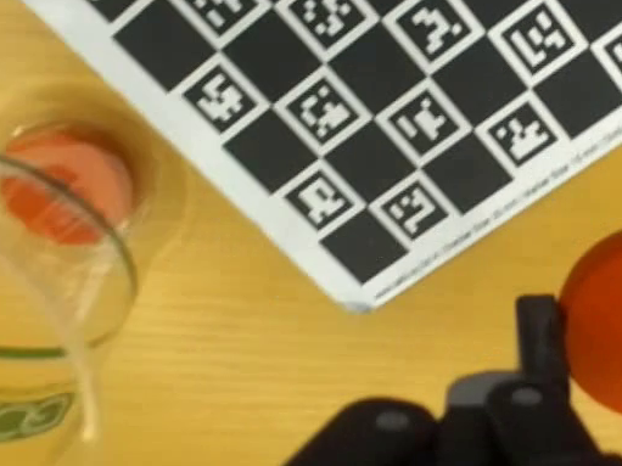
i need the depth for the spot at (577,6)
9.0 in
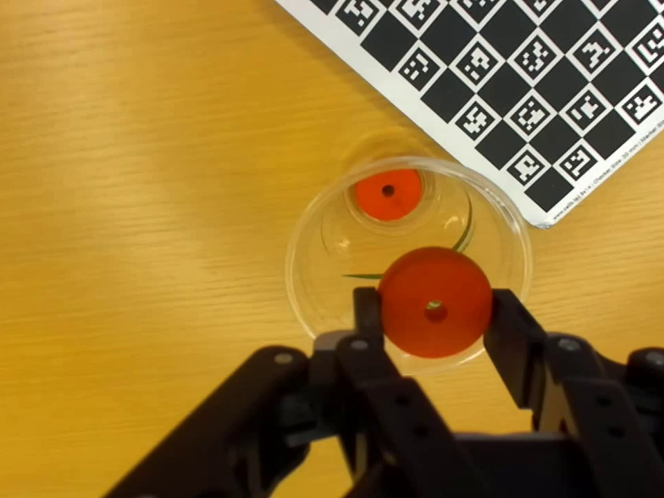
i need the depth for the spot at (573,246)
12.0 in
